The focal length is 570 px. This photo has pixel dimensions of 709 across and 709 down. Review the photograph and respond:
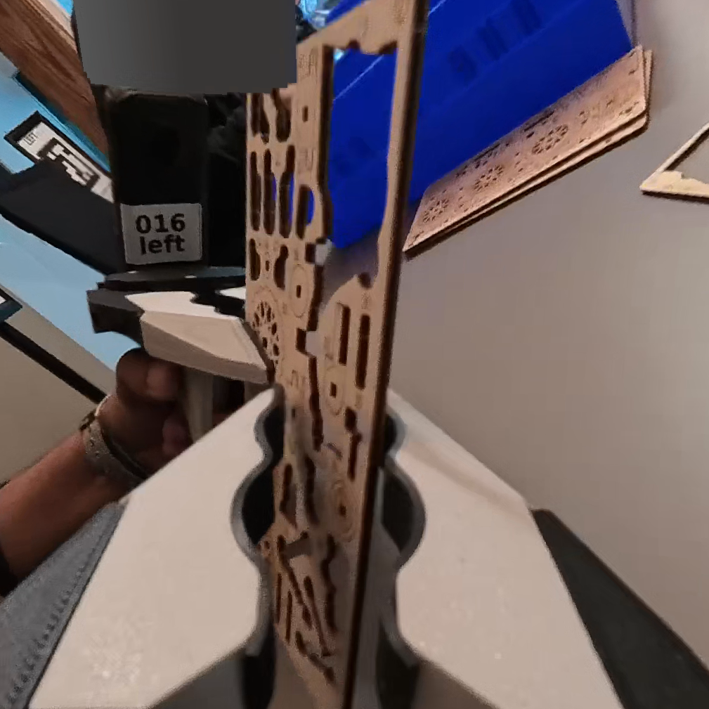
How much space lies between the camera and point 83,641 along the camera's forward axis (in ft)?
0.212

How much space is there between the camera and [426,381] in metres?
0.304

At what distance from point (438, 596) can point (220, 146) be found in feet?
3.417

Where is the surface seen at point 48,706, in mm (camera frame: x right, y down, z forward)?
(-35, 40, 57)

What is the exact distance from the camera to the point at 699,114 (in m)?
0.309

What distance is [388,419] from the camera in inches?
4.77

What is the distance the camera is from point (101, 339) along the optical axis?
13.964 ft

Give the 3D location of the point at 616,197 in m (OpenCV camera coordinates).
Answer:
(0.130, -0.074, 0.305)

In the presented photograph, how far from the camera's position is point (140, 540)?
8.1 cm

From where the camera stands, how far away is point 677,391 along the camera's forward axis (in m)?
0.197

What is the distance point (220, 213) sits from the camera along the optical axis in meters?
1.190

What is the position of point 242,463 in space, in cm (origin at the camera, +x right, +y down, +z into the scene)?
(-2.1, 2.1, 10.1)

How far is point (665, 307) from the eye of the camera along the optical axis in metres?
0.229
